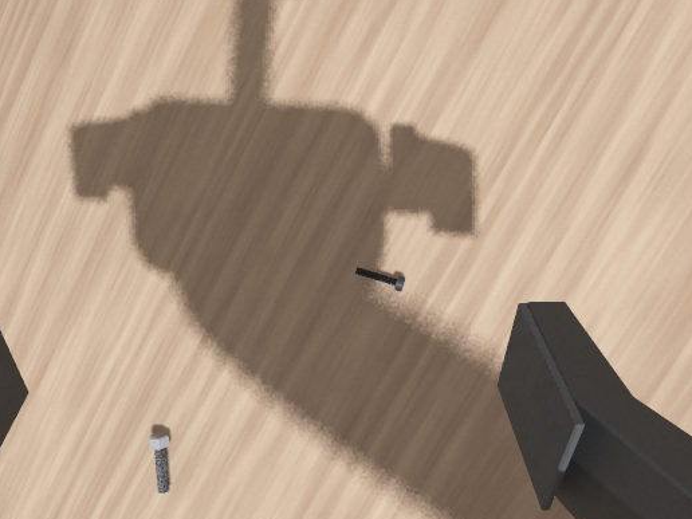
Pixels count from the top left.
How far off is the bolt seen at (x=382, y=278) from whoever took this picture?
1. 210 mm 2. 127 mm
1.
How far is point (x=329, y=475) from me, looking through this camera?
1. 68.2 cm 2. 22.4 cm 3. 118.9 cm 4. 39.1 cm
2.
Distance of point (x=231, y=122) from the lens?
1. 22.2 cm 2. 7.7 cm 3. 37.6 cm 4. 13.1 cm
1.
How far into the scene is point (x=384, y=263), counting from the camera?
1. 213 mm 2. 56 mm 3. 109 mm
1.
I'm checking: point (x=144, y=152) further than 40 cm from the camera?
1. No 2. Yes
1.
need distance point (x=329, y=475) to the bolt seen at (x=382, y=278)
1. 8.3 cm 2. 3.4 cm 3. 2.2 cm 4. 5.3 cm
1.
